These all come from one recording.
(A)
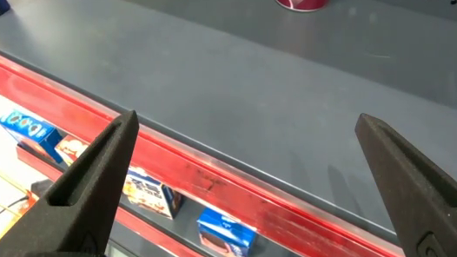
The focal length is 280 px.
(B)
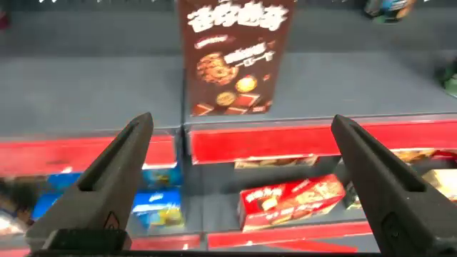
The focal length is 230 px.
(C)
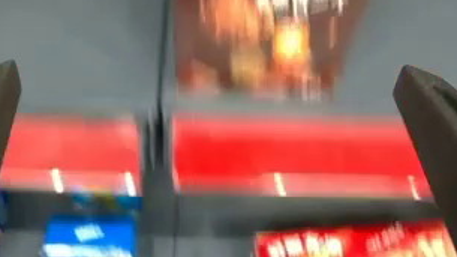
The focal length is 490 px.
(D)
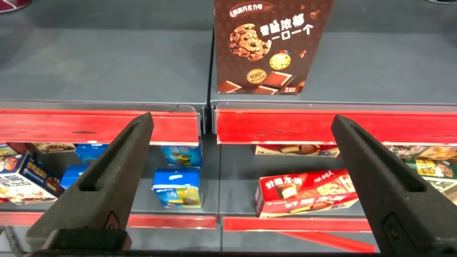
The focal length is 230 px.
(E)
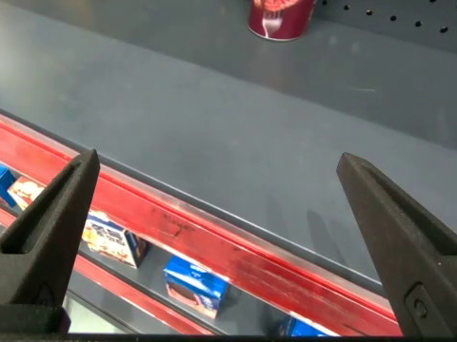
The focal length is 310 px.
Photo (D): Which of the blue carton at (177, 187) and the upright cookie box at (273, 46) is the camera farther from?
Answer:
The blue carton.
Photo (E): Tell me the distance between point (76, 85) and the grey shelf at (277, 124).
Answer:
20.7 centimeters.
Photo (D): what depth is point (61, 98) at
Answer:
26.1 centimeters.
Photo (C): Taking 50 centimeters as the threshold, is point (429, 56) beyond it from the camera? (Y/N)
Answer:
N.
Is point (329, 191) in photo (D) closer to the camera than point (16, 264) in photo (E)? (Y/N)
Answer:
N.
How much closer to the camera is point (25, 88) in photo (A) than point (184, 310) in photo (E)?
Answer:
18.1 centimeters.
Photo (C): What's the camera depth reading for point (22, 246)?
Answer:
61.3 centimeters.
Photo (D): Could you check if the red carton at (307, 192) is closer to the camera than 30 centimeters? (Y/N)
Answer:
N.
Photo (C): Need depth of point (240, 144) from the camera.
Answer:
28.1 centimeters.
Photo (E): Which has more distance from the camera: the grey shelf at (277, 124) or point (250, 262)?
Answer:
The grey shelf at (277, 124).
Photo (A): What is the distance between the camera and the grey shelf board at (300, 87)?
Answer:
29.6 centimeters.
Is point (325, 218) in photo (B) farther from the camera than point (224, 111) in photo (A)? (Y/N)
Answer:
Y.
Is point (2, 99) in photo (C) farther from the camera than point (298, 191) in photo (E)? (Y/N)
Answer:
N.
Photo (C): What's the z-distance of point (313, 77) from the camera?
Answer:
27.6 centimeters.
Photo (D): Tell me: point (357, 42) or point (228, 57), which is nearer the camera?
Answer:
Point (228, 57).
